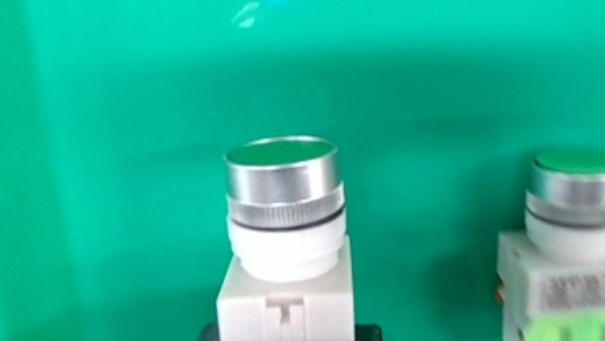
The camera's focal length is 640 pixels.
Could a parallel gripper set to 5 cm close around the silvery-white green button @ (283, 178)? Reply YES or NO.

YES

